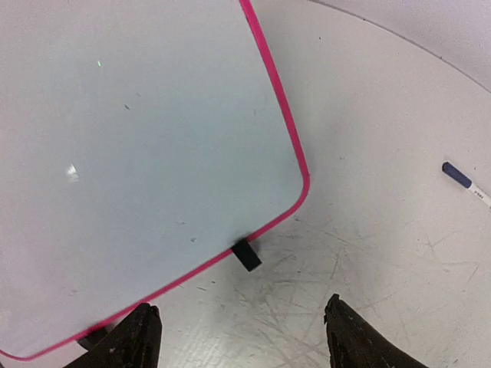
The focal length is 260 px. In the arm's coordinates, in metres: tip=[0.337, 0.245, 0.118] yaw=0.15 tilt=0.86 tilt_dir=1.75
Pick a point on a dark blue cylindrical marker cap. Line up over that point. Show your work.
Dark blue cylindrical marker cap: at (449, 169)
Where the gripper would land: (247, 301)
Error right in the image ≈ 0.231 m
Error up in the image ≈ 0.116 m
Image right, in the arm's axes = (cos(yaw), sin(yaw)) = (cos(0.15), sin(0.15)) = (0.989, 0.149)
Image up, in the arm's axes = (-sin(yaw), cos(yaw)) = (-0.149, 0.989)
Move = error right × image right + error up × image up = 0.231 × (0.989, 0.149) + 0.116 × (-0.149, 0.989) = (0.211, 0.149) m
Target = tip + move = (0.337, 0.245) + (0.211, 0.149) = (0.548, 0.394) m
Distance to move = √(0.211² + 0.149²) = 0.258 m
Lined up before moving (within 0.02 m)? 0.258 ≥ 0.02, so no
